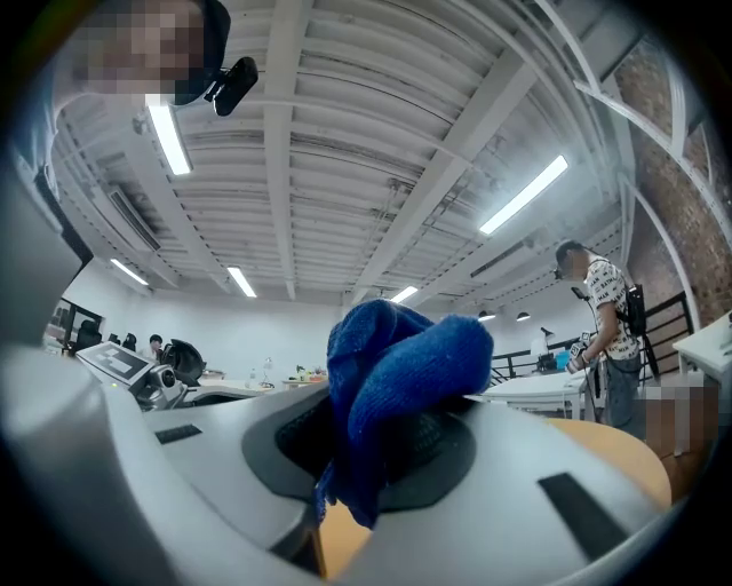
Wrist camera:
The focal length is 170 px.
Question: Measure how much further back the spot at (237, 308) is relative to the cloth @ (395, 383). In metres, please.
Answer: 3.23

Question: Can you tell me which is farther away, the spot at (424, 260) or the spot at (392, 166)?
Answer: spot at (424, 260)

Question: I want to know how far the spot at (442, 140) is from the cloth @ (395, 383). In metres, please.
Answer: 2.03

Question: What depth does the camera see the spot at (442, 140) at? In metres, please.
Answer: 1.25

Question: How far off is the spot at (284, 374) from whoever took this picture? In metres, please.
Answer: 3.16

